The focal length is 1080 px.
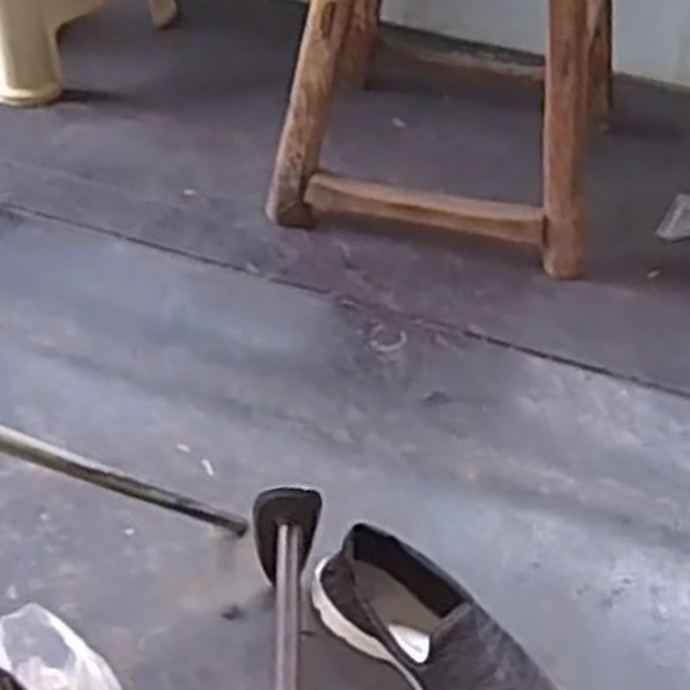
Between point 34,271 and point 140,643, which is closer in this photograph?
point 140,643

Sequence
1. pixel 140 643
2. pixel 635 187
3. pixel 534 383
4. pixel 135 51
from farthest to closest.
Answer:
pixel 135 51
pixel 635 187
pixel 534 383
pixel 140 643

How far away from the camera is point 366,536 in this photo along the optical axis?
0.889 meters

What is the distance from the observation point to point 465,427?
105.4cm

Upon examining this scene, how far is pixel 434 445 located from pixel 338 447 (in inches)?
3.62

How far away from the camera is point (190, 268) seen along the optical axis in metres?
1.168

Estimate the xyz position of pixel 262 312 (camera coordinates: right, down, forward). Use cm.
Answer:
(-8.6, -3.4, 113.8)

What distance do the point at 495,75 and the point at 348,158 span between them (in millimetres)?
228

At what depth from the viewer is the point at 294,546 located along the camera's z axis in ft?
2.742

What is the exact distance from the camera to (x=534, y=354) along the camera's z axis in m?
1.127

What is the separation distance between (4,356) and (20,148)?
31.8 cm

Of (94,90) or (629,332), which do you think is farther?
(94,90)

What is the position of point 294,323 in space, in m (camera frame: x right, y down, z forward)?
(-0.052, -0.022, 1.133)

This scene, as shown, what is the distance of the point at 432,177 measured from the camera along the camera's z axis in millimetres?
1325

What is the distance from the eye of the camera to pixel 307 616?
0.891 m

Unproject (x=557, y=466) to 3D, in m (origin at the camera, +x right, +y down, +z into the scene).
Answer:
(0.205, 0.117, 1.036)

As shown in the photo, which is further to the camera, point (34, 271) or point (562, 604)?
point (34, 271)

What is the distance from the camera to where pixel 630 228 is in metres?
1.227

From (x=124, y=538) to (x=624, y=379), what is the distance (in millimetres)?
524

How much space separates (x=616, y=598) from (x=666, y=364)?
29.1 centimetres

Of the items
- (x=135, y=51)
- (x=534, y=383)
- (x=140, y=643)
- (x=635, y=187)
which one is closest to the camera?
(x=140, y=643)

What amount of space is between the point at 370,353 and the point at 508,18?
0.644 m

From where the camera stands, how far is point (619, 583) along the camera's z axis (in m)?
0.944
